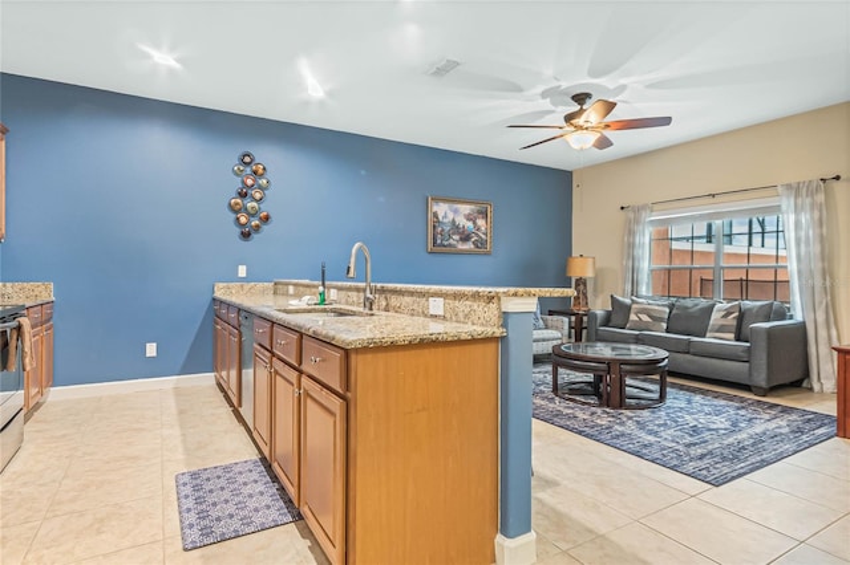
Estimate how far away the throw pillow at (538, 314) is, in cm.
594.9
